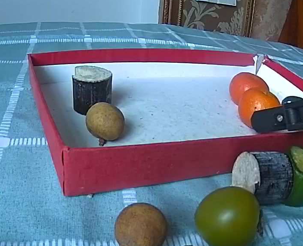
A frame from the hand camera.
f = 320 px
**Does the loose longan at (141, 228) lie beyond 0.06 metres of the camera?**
Yes

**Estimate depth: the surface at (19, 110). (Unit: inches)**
Maybe 10.8 inches.

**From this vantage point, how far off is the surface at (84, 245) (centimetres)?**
It's 15.2 centimetres away.

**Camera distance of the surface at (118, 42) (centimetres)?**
51.7 centimetres, roughly.

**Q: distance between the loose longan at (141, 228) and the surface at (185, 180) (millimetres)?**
They're about 74 millimetres apart.

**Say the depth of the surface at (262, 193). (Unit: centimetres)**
The camera is 18.9 centimetres from the surface at (262, 193).

